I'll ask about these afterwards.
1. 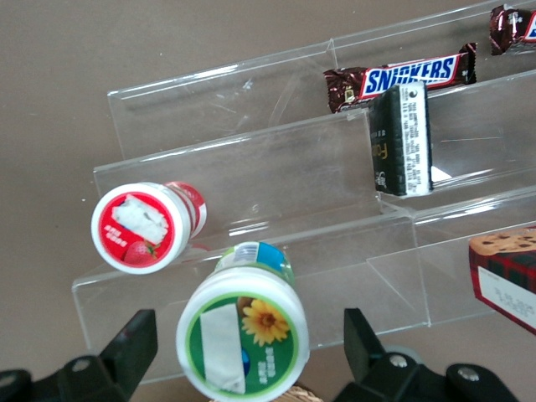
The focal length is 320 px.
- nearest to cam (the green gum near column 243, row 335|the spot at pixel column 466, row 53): The green gum near column 243, row 335
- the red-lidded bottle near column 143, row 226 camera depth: 188 millimeters
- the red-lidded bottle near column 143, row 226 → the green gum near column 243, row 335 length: 95 millimeters
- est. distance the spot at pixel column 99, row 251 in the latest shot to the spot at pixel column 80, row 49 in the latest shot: 271 millimeters
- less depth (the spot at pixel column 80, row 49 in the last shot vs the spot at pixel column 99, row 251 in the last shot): The spot at pixel column 99, row 251 in the last shot
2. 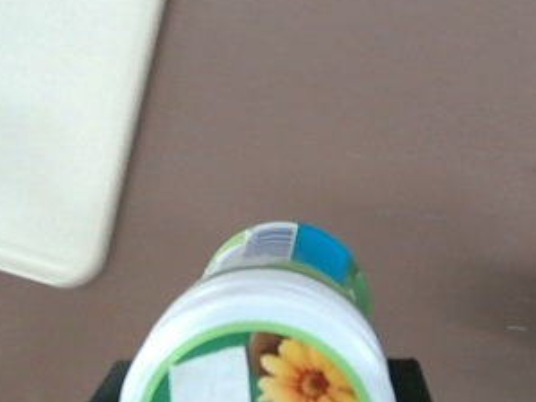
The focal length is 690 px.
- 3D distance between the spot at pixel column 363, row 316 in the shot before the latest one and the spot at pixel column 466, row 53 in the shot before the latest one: 291 millimeters
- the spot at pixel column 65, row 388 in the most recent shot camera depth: 558 millimeters
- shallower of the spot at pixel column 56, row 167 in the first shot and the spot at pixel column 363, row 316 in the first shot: The spot at pixel column 363, row 316 in the first shot
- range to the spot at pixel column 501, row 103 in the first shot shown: 335 millimeters
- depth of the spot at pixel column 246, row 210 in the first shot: 321 millimeters
